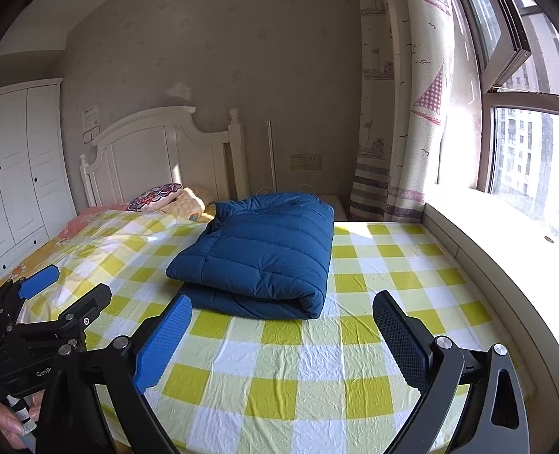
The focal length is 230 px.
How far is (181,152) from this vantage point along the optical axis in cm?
129.2

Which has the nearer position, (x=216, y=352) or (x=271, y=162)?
(x=216, y=352)

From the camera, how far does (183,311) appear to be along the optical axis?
0.329ft

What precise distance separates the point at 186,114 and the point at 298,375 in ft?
4.64

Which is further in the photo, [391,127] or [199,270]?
[391,127]

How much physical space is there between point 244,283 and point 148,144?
1.44 m

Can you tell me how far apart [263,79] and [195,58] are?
48.4 cm

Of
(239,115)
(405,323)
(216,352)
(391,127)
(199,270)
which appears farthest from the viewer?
(239,115)

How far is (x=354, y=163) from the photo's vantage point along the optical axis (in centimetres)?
122.3

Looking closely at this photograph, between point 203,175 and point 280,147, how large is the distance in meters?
0.50

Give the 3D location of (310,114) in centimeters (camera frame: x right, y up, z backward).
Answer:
(16.6, 62.3, -115.0)

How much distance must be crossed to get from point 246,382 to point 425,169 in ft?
2.05

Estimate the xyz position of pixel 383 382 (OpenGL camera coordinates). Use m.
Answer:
(0.124, -0.185, -0.205)

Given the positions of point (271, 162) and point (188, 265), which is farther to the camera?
point (271, 162)

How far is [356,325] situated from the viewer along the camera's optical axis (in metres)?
0.30

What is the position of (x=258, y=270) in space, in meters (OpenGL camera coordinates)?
(-0.030, -0.061, -0.318)

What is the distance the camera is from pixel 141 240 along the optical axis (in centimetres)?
58.3

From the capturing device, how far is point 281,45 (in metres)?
1.00

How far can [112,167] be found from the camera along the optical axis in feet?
4.58

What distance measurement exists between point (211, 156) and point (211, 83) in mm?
466

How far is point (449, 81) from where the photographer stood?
381mm

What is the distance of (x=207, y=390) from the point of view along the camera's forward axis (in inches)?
8.60

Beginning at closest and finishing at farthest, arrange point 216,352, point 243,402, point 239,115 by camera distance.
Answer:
point 243,402 → point 216,352 → point 239,115
